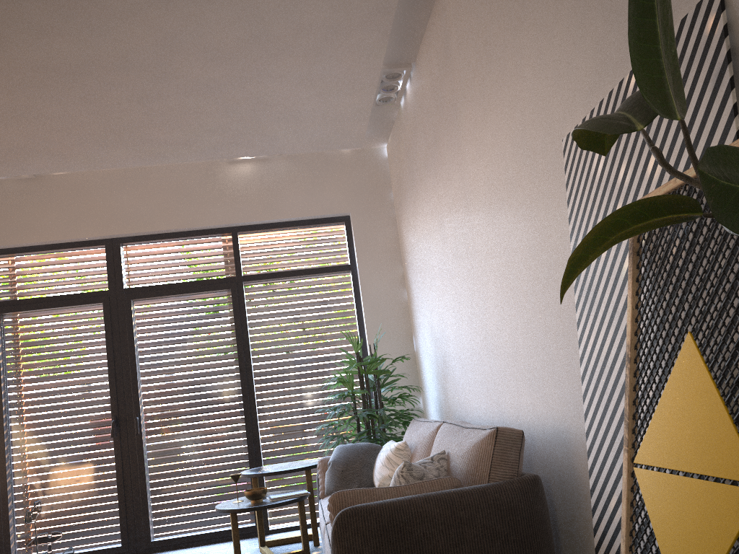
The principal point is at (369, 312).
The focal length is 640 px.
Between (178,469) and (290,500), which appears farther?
(178,469)

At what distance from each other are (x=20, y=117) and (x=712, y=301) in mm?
4729

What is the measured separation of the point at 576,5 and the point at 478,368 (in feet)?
7.51

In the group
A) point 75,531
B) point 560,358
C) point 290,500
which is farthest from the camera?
point 75,531

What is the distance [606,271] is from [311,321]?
4274mm

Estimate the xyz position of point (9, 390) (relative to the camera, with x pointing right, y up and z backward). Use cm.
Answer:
(-328, -72, -583)

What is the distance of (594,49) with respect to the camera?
222cm

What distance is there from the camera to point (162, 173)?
6.10m

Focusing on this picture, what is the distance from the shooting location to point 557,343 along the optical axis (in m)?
2.81

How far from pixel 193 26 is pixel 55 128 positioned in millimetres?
1712

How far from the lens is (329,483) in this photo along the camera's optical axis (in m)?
4.34

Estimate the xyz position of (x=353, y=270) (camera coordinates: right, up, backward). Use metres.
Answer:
(-0.15, 0.40, -6.27)

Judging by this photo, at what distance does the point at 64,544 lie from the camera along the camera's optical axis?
5.70m

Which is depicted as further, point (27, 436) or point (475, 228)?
point (27, 436)

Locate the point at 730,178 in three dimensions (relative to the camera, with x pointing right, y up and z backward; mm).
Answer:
(413, 153, -731)

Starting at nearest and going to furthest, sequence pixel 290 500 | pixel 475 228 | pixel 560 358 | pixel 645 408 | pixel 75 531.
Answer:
pixel 645 408
pixel 560 358
pixel 475 228
pixel 290 500
pixel 75 531

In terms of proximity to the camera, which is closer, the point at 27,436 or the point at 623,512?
the point at 623,512

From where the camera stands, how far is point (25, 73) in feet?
13.3

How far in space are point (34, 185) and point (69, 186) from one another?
32 centimetres

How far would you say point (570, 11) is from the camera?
2.36 meters

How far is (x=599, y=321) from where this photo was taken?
88.1 inches

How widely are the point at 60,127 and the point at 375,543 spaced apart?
13.2 feet

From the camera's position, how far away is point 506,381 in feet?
11.6
